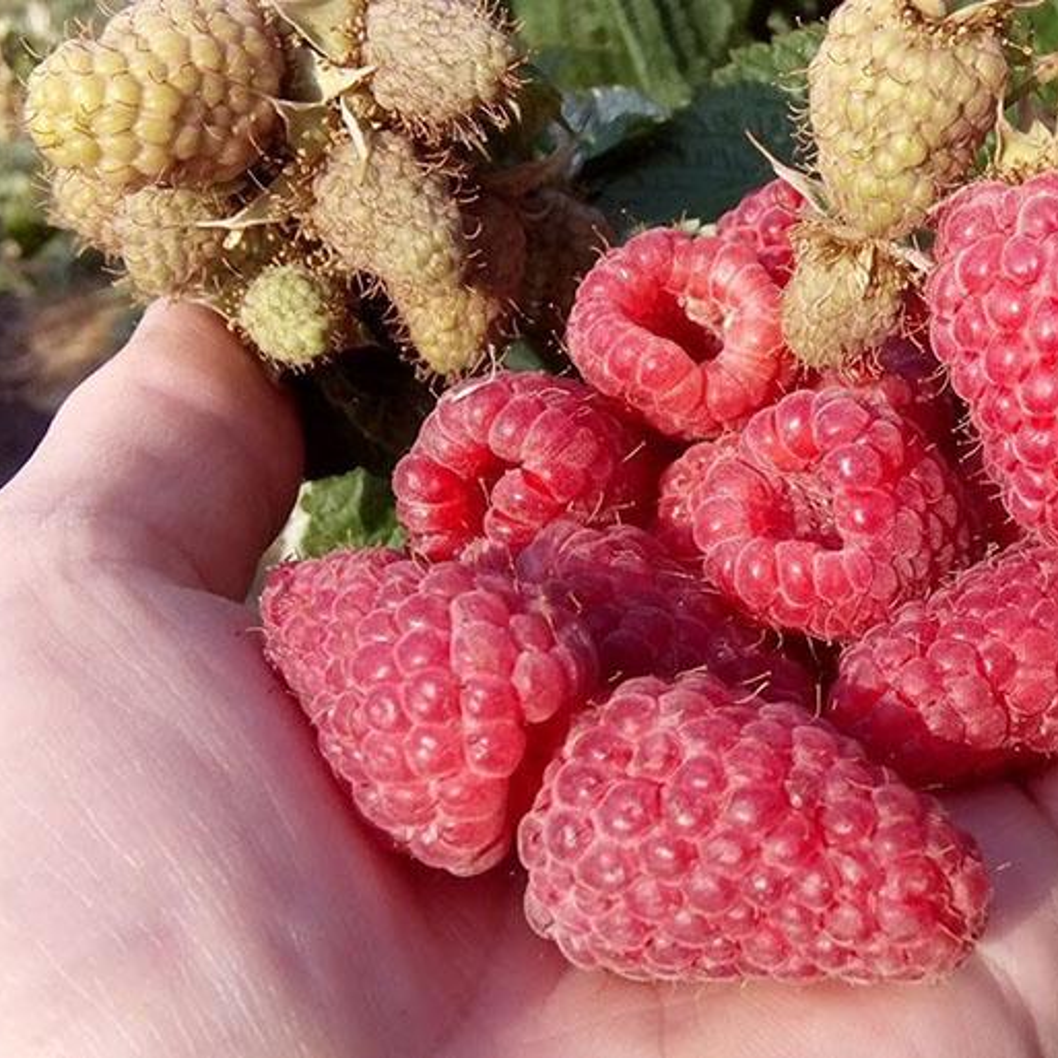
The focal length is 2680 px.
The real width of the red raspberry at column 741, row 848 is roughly 2.2 cm.
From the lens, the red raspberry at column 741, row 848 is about 21.4 cm away.
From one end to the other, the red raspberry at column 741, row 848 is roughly 3.7 cm.
